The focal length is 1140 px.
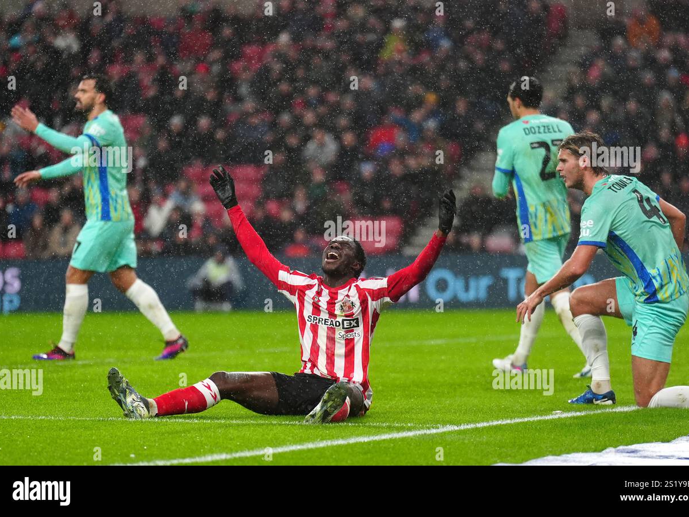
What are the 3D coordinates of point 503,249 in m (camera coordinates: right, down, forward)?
(2.57, -0.15, 18.37)

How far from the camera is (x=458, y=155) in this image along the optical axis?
1958 centimetres

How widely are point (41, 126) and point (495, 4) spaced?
12620 mm

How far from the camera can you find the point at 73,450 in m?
5.17

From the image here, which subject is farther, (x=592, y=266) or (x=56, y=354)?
(x=592, y=266)

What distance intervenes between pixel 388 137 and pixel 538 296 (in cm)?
1313

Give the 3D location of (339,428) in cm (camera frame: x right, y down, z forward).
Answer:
(-2, 87, 584)

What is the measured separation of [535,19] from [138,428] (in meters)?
16.9

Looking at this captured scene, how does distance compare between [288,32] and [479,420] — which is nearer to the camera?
[479,420]

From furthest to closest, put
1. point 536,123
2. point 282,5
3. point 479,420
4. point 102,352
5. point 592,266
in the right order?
point 282,5
point 592,266
point 102,352
point 536,123
point 479,420

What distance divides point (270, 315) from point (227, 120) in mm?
4324

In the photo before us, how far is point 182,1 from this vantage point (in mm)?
20887

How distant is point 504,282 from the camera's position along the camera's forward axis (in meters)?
17.9

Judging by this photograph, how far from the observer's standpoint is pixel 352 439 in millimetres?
5437

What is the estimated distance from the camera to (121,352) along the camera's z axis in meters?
11.1

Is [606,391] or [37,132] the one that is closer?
[606,391]

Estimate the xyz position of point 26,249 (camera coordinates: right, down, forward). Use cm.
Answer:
(-503, -14, 1808)

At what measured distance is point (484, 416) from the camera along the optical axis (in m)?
6.48

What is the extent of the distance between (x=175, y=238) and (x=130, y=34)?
4286 millimetres

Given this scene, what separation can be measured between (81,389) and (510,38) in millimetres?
14293

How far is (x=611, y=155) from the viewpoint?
17744 mm

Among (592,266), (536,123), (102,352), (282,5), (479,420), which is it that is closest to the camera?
(479,420)

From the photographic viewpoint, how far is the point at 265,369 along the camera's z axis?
31.4 ft
